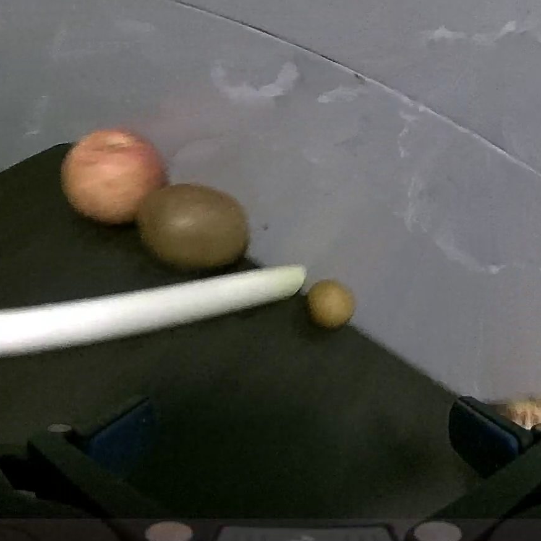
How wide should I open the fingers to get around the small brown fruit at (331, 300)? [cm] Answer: 2.9 cm.
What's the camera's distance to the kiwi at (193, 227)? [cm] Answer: 25.9 cm.
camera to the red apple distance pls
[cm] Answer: 26.6 cm.
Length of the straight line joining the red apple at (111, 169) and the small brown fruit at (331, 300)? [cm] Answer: 16.0 cm.
